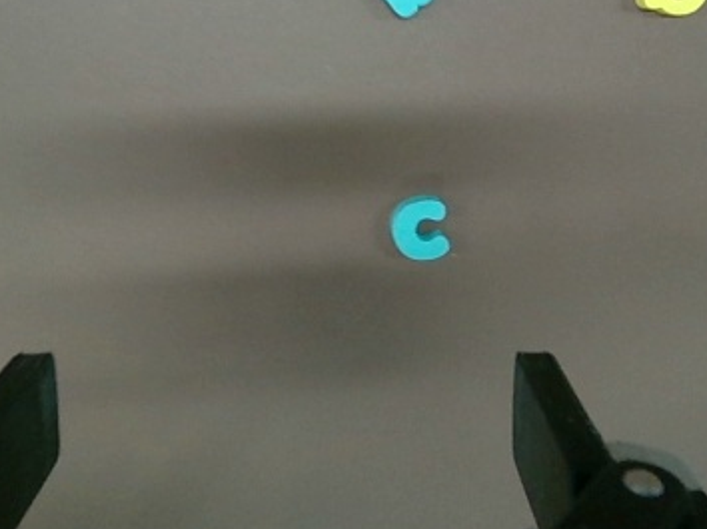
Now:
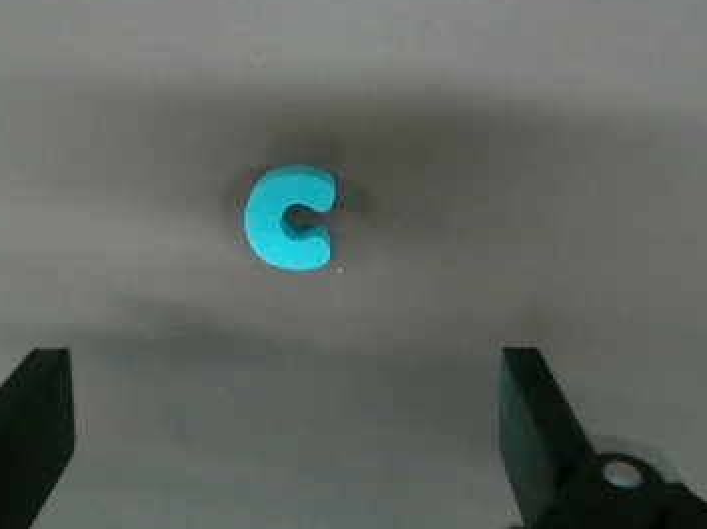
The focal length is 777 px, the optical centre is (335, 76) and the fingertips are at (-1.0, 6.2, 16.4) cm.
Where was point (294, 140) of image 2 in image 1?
[412, 181]
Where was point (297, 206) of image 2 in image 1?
[424, 220]
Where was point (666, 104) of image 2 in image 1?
[626, 109]
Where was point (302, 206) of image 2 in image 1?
[427, 220]
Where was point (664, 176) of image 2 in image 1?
[634, 150]
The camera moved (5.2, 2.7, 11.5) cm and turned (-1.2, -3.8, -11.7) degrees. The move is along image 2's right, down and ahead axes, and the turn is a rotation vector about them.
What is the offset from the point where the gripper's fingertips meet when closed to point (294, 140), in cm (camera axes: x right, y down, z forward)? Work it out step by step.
In image 1: (412, 181)
Lens distortion: small
Corrected for the turn = (412, 181) rotated by (1.2, 3.8, 11.7) degrees = (442, 184)
Disparity in x = 442 - 294 = 148 px
Pixels from centre = 442 - 335 = 107 px
Depth = (focal length * move right - pixels from centre * move ahead) / disparity = (777 * 5.2 - 107 * 11.5) / 148 = (4040.4 - 1230.5) / 148 = 2809.9 / 148 = 19.0 cm
Right of the camera = (x - centre x) * depth / focal length = (294 - 335) * 19.0 / 777 = -1.0 cm
Down from the camera = (y - centre y) * depth / focal length = (140 - 76) * 19.0 / 777 = 1.6 cm
From the fingertips = (right, down, depth) - fingertips = (-1.0, 1.6, 19.0) - (-1.0, 6.2, 16.4) = (0.0, -4.6, 2.6) cm
Between the fingers? no
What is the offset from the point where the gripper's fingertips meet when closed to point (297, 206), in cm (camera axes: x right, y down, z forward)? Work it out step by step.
In image 1: (424, 220)
Lens distortion: small
Corrected for the turn = (424, 220) rotated by (1.2, 3.8, 11.7) degrees = (446, 225)
Disparity in x = 446 - 297 = 149 px
Pixels from centre = 446 - 335 = 111 px
Depth = (focal length * move right - pixels from centre * move ahead) / disparity = (777 * 5.2 - 111 * 11.5) / 149 = (4040.4 - 1276.5) / 149 = 2763.9 / 149 = 18.5 cm
Right of the camera = (x - centre x) * depth / focal length = (297 - 335) * 18.5 / 777 = -0.9 cm
Down from the camera = (y - centre y) * depth / focal length = (206 - 76) * 18.5 / 777 = 3.1 cm
From the fingertips = (right, down, depth) - fingertips = (-0.9, 3.1, 18.5) - (-1.0, 6.2, 16.4) = (0.1, -3.1, 2.1) cm
Between the fingers? no
